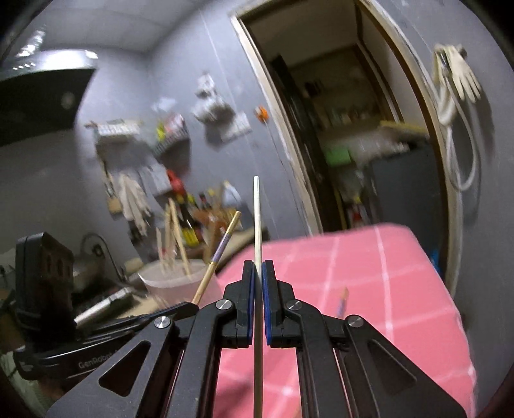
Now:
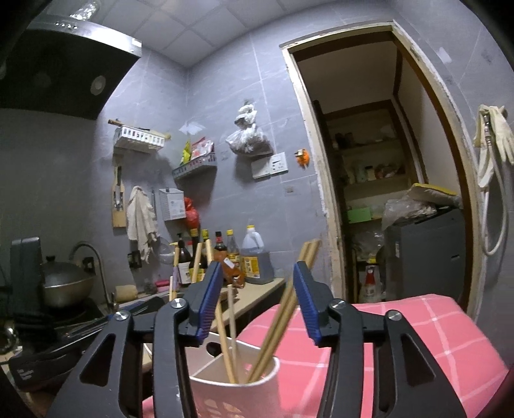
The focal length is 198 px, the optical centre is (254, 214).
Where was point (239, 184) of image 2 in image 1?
[211, 149]
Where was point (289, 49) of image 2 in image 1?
[237, 16]
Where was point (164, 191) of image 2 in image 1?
[148, 170]
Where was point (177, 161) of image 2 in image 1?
[154, 141]
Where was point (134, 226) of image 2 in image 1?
[128, 208]
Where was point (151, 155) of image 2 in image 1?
[129, 143]
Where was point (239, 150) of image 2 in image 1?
[205, 120]
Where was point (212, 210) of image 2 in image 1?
[193, 176]
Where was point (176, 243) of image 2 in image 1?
[167, 213]
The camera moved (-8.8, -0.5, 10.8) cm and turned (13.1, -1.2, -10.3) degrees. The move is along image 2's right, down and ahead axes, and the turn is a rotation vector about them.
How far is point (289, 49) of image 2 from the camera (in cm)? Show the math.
Match in image 1: (237, 16)
Lens distortion: too large to triangulate
Depth ≈ 82.5 cm
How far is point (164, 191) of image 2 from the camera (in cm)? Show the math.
Match in image 1: (148, 170)
Lens distortion: too large to triangulate
Depth ≈ 93.0 cm
